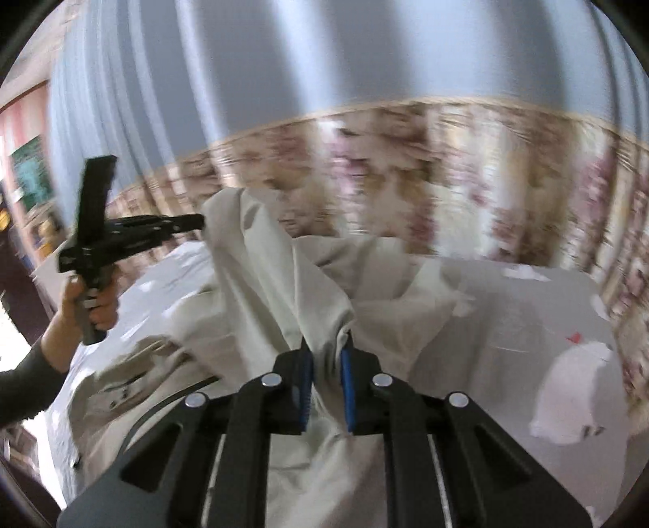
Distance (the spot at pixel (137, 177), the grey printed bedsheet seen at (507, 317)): 989 millimetres
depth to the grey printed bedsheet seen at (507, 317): 244 millimetres
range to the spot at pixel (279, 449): 162 millimetres
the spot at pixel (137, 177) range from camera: 615 millimetres
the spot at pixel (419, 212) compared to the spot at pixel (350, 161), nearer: The spot at pixel (350, 161)
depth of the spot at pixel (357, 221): 462 millimetres
